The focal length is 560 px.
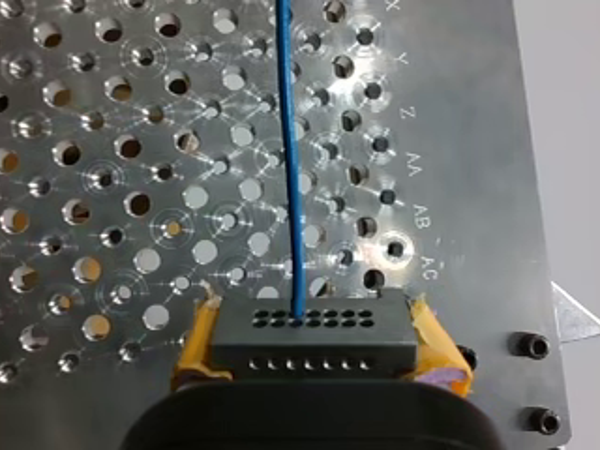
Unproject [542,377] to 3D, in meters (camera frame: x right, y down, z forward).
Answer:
(0.096, 0.060, 0.221)

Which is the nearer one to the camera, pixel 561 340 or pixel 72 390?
pixel 72 390

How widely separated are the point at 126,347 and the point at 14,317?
0.124 feet

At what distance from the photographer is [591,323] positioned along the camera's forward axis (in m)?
0.24

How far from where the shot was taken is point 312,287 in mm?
207

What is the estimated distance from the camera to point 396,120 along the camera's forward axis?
21.4 centimetres

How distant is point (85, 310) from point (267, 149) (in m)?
0.08

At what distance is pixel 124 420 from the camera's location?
19.5 cm

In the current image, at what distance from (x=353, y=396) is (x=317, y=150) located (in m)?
0.14

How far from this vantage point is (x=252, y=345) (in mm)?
102

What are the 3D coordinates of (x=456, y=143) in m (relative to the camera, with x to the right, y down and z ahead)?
(0.060, -0.031, 0.218)

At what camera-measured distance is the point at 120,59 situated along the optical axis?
198 millimetres

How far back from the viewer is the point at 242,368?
0.340 ft

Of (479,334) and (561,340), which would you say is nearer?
(479,334)

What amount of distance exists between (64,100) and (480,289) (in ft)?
0.55

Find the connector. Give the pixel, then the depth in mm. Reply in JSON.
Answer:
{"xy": [314, 325], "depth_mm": 107}

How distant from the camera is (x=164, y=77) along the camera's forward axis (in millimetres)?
200

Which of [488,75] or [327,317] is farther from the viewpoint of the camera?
[488,75]
